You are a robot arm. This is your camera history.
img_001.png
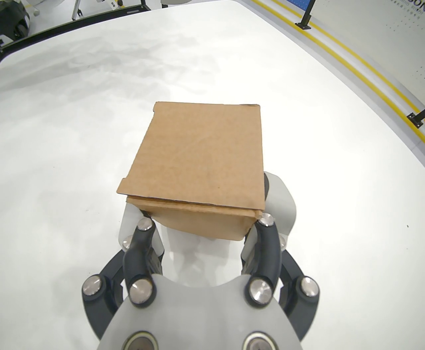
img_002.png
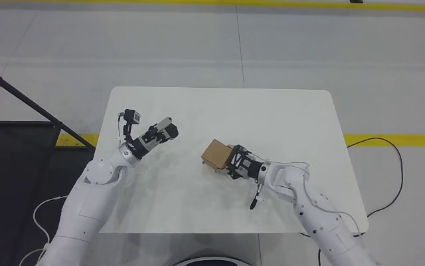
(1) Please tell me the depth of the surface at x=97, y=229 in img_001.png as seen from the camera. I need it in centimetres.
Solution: 16.7 cm.
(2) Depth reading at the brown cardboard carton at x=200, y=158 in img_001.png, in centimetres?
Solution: 9.4 cm.
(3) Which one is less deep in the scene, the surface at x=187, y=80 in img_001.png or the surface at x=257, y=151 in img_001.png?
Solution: The surface at x=257, y=151 in img_001.png.
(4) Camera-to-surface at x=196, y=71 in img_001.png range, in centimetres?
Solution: 27.4 cm.
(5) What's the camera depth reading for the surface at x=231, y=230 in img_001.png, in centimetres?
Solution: 10.4 cm.
